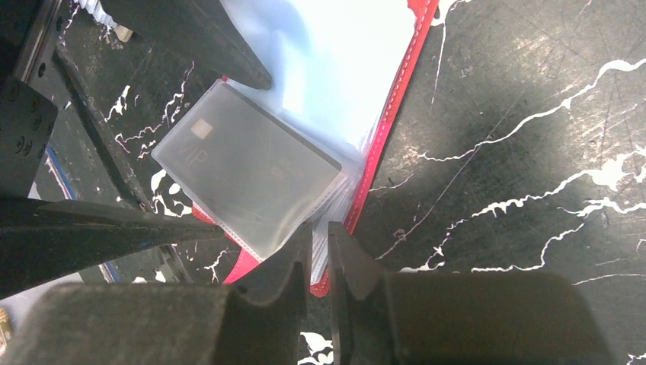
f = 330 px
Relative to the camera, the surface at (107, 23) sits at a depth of twenty-three centimetres.
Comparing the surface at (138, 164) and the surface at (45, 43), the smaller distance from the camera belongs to the surface at (45, 43).
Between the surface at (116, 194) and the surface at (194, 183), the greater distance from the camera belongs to the surface at (116, 194).
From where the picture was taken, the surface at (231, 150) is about seventeen centimetres away.
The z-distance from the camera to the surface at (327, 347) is nineteen centimetres.
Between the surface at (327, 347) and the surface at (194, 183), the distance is twelve centimetres.
